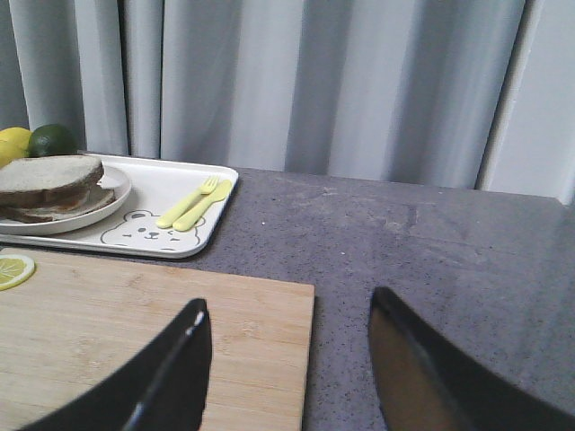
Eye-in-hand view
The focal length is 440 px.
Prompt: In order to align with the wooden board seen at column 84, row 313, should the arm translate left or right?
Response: left

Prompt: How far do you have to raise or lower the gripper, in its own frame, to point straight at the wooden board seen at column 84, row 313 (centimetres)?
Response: Shift 15.1 cm down.

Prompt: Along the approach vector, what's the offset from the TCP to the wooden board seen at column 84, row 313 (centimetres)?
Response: It's 22.7 cm.

